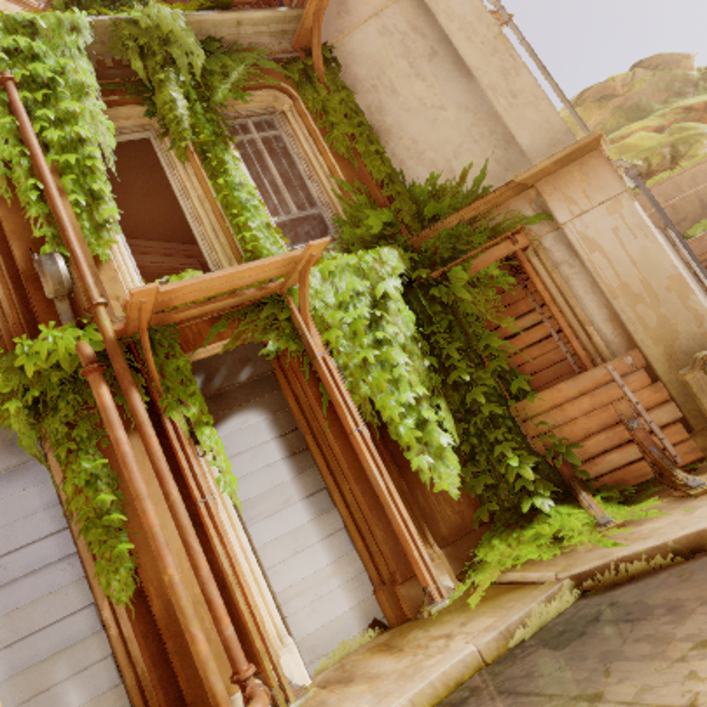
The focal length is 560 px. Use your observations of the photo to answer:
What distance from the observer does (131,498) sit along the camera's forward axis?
5.73 meters

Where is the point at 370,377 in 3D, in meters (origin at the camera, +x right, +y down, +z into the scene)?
(0.18, 0.32, 7.53)

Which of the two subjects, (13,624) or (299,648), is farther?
(299,648)

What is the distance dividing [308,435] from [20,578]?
3.60m

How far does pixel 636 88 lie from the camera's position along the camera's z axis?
84.2 feet

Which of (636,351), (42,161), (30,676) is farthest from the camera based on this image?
(636,351)

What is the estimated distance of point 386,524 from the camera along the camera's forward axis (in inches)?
281

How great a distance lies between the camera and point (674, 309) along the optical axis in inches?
316

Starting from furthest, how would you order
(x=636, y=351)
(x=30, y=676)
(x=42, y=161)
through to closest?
(x=636, y=351) → (x=42, y=161) → (x=30, y=676)

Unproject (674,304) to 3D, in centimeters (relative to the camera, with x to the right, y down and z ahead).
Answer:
(420, -66, 804)

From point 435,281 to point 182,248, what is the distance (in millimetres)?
7300

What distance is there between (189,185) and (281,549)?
17.1 ft

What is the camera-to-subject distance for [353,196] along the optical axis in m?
8.96

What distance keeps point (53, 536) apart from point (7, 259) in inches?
131

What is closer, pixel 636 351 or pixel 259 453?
pixel 259 453

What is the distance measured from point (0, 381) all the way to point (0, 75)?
398 centimetres

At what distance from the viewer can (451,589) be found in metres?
7.01

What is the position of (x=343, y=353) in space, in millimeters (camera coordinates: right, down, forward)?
(-185, -5, 7501)

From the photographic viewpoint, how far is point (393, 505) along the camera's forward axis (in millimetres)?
6997

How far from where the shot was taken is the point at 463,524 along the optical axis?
800cm

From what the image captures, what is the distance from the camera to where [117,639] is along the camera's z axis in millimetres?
5543

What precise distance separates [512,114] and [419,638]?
24.1 ft

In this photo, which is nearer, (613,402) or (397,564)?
(397,564)
